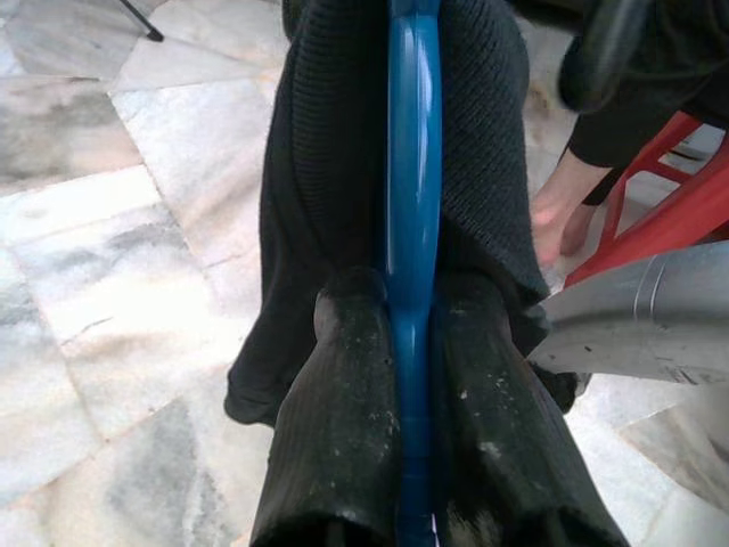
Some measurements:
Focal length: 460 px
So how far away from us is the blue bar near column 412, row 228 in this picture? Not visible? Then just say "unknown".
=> The image puts the blue bar near column 412, row 228 at a depth of 7.9 centimetres.
